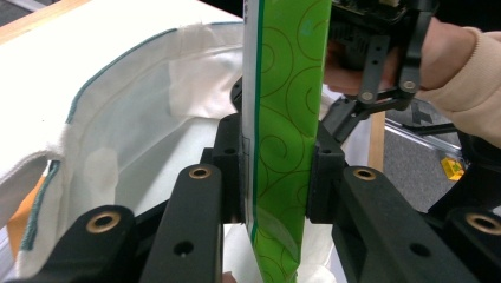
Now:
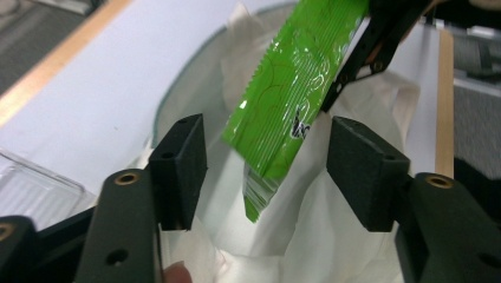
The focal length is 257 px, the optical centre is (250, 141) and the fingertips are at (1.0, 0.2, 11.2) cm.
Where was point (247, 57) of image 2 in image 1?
[198, 64]
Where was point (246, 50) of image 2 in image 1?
[196, 56]
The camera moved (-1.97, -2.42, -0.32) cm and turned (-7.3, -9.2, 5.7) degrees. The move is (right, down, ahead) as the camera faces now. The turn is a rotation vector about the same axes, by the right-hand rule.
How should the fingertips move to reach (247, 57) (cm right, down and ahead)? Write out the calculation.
Match in image 1: (198, 64)
Lens distortion: small
With the camera's turn undone = (198, 64) rotated by (7.3, 9.2, -5.7) degrees = (229, 33)
Shift in y = 33 - 57 = -24 px
Pixels from centre = 33 - 141 = -108 px
Depth = (focal length * move down - pixels from centre * move ahead) / shift = (257 * (-2.42) - (-108) * (-0.32)) / (-24) = (-621.94 - 34.56) / (-24) = -656.5 / (-24) = 27.4 cm
Right of the camera = (x - centre x) * depth / focal length = (247 - 250) * 27.4 / 257 = -0.3 cm
Down from the camera = (y - centre y) * depth / focal length = (57 - 141) * 27.4 / 257 = -9.0 cm
From the fingertips = (right, down, depth) - fingertips = (-0.3, -9.0, 27.4) - (1.0, 0.2, 11.2) = (-1.3, -9.2, 16.2) cm
Between the fingers? no
